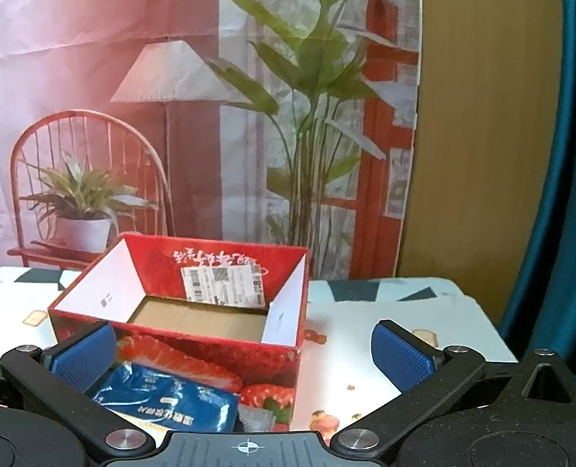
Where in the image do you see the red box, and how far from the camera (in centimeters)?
[177, 306], 64.2 centimeters

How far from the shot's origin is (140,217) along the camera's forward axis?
32.71 inches

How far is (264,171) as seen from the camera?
0.797m

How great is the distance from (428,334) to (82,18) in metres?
0.881

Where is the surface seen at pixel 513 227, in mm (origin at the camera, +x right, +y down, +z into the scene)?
(451, -11, 697)

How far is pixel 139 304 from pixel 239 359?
1.027ft

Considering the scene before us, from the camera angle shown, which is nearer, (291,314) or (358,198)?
(291,314)

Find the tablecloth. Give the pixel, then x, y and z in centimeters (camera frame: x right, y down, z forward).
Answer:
(347, 364), at (8.9, 18.9, 54.8)

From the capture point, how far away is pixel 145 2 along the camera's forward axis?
636mm

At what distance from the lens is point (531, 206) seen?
2.166 feet

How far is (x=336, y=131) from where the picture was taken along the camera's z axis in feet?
2.501

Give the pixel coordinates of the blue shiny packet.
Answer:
(170,401)

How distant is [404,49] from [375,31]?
2.67 inches

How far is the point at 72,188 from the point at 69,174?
33 mm

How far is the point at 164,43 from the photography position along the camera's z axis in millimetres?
675

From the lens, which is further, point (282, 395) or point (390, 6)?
point (390, 6)

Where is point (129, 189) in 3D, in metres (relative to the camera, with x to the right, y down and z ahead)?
(-0.339, -0.096, 0.800)

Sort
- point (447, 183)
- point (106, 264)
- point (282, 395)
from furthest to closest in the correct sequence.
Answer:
1. point (447, 183)
2. point (106, 264)
3. point (282, 395)

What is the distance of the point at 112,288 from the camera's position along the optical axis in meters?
0.555

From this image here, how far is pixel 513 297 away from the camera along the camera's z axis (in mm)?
698
